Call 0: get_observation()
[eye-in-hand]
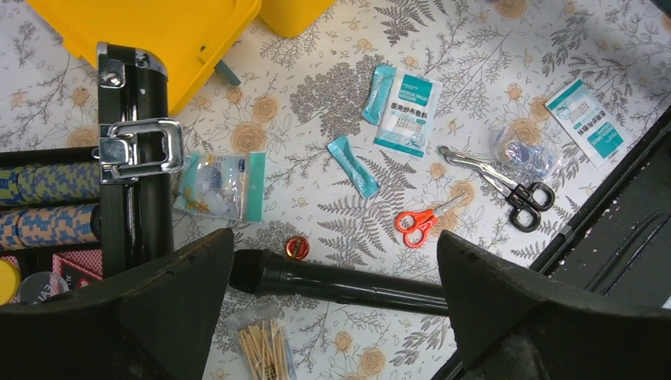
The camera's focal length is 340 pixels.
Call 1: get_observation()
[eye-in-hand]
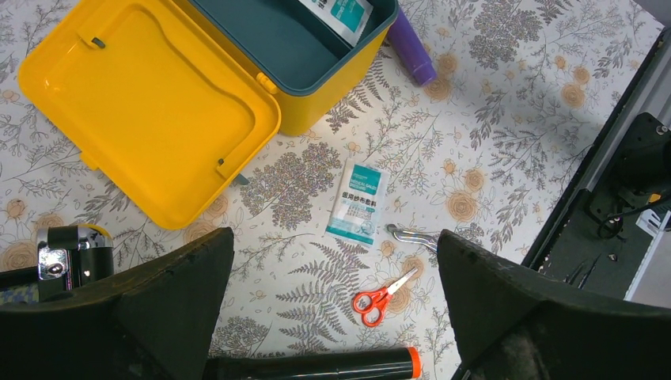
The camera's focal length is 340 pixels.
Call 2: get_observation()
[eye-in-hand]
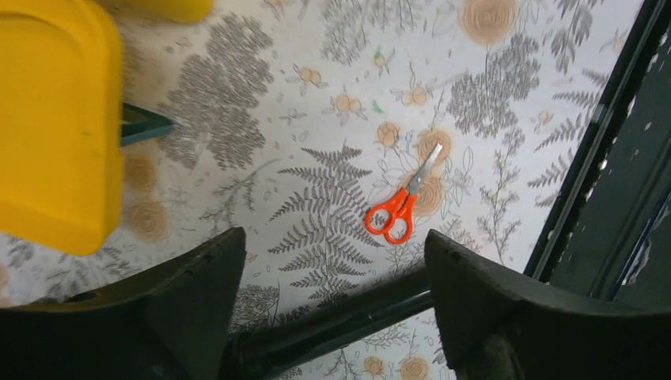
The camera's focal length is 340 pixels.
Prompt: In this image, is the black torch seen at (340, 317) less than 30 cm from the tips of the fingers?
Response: yes

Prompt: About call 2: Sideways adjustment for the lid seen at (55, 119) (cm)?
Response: left 16.6

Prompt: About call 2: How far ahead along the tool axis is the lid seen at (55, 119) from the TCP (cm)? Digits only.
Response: 8.2

